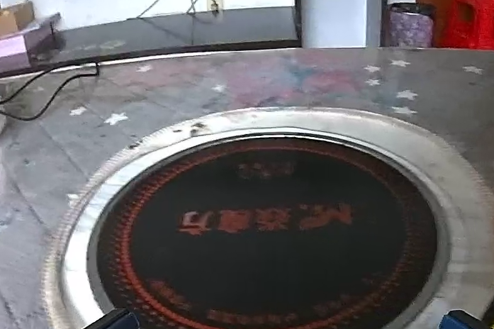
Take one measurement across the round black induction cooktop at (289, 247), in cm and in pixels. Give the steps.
Real size ≈ 22.8 cm
Edges: (95, 267), (437, 233)
Size in pixels = √((437 - 95)² + (267 - 233)²) = 344 px
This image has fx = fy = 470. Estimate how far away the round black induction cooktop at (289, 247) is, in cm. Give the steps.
Distance = focal length × real size / size in pixels = 470 × 22.8 / 344 = 31.2 cm
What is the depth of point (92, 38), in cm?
205.2
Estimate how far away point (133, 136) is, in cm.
42.5
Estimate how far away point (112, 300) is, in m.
0.267
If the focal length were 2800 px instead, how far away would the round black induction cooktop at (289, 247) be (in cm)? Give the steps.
Distance = focal length × real size / size in pixels = 2800 × 22.8 / 344 = 185.6 cm
